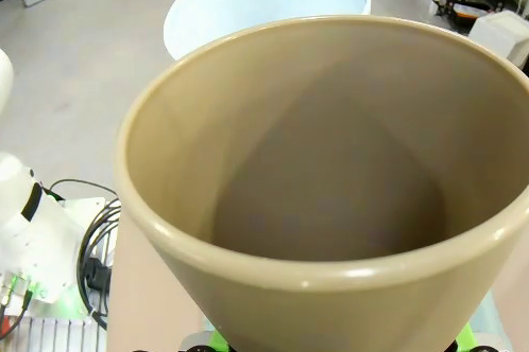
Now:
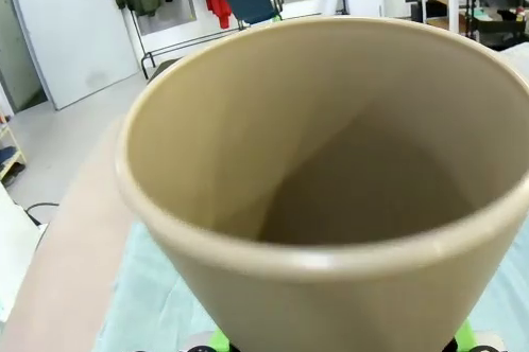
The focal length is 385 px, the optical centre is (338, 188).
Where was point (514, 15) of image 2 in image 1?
out of view
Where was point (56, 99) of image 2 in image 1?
out of view
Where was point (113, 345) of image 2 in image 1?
out of view
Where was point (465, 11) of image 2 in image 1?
out of view
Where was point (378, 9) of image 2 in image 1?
out of view
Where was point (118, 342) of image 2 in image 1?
out of view
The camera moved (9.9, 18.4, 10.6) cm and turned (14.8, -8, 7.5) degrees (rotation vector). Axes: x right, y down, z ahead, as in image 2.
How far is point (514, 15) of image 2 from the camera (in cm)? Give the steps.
Match in image 1: out of view, so can't triangulate
Depth by eye ≈ 221.7 cm
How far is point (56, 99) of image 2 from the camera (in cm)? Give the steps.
Match in image 1: out of view, so can't triangulate
Depth by eye ≈ 322.9 cm
